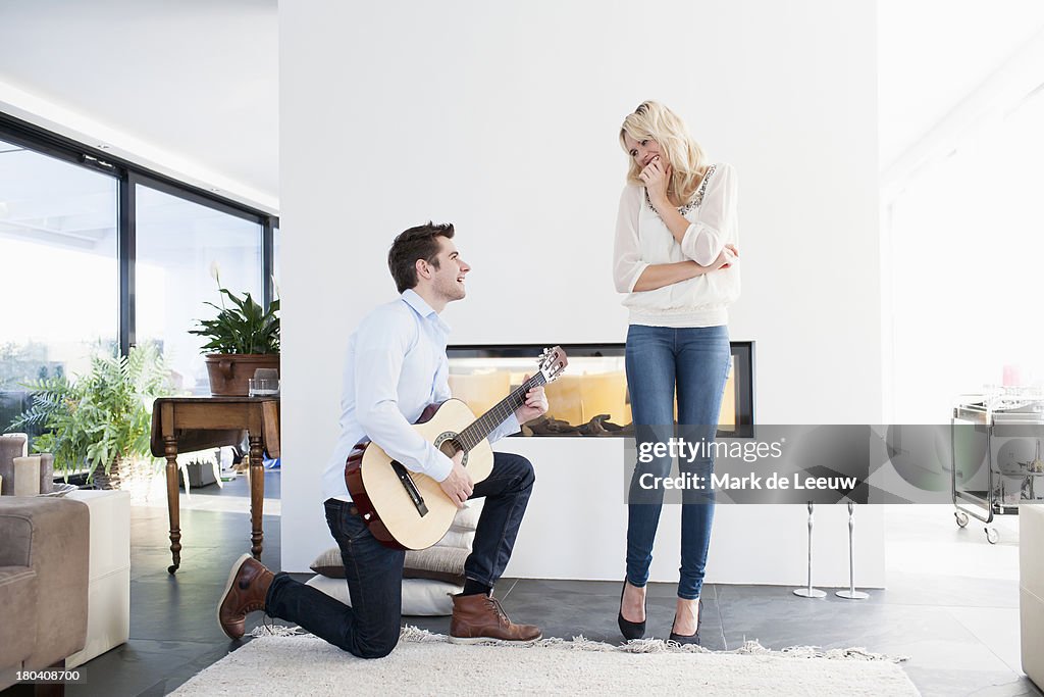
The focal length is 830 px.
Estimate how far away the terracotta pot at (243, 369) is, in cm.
367.8
